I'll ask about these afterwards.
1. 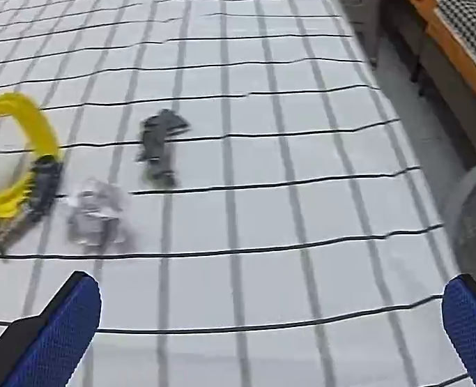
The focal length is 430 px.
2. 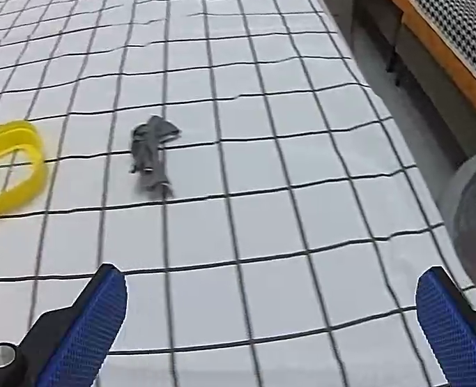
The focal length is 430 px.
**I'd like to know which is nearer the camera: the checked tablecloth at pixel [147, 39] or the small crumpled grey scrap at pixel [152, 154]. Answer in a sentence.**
I'd say the small crumpled grey scrap.

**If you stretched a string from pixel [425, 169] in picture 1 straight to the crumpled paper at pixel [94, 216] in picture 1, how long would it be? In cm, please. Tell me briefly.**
124.3 cm or so.

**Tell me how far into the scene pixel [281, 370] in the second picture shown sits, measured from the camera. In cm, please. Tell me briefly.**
Depth: 19.3 cm.

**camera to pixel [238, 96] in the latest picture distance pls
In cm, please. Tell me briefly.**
Depth: 32.6 cm.

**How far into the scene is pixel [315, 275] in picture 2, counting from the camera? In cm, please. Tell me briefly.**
Depth: 22.6 cm.

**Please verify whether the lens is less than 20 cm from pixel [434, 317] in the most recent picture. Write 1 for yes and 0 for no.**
1

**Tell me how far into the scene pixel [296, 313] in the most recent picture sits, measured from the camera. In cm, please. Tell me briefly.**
Close to 21.2 cm.

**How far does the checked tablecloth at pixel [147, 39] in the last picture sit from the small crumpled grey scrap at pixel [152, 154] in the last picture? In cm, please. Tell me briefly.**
Around 16.9 cm, point to point.

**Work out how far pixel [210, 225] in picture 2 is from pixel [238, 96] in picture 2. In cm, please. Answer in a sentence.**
I'd say 12.2 cm.

